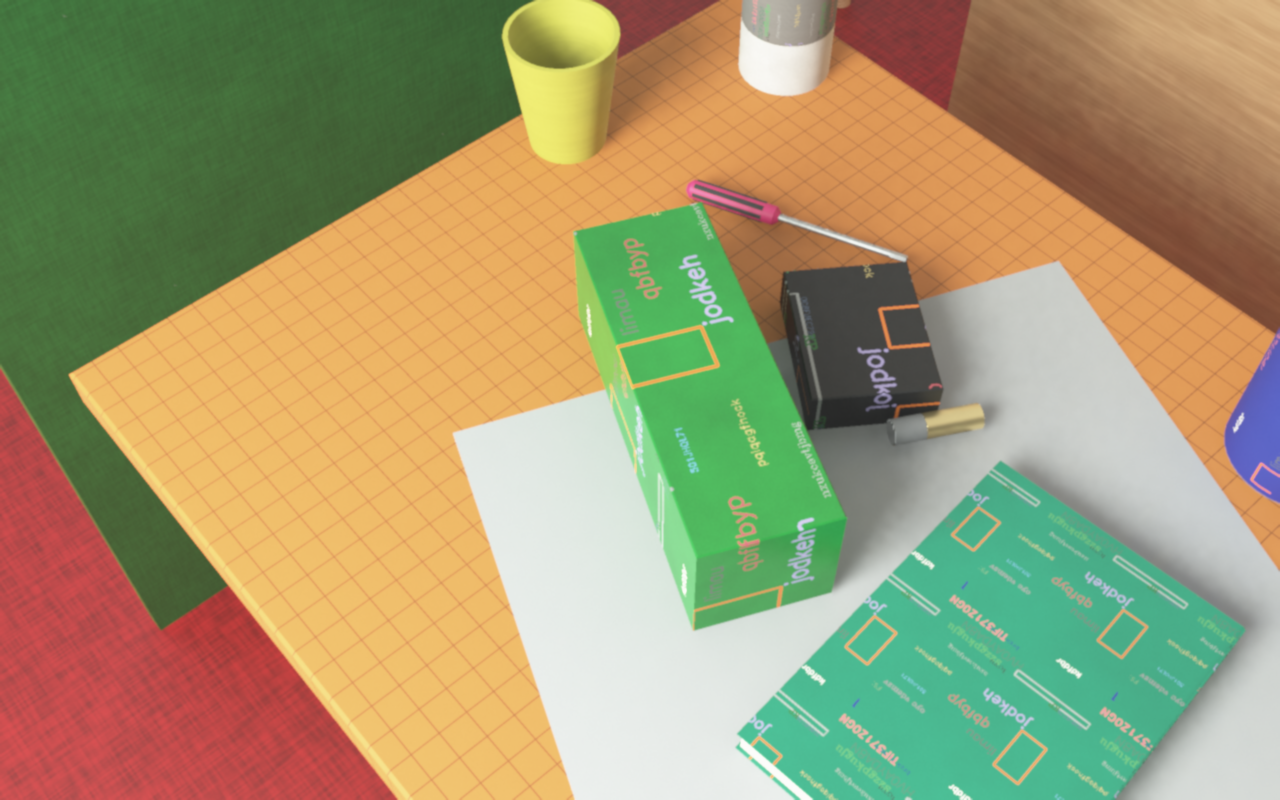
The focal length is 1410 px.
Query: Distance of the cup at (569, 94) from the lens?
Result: Roughly 32.7in
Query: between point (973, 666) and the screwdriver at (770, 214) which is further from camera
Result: The screwdriver at (770, 214)
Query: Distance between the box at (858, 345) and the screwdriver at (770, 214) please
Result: Roughly 4.8in
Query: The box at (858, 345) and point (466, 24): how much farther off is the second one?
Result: Roughly 16.1in
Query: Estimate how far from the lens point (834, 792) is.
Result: Roughly 24.6in
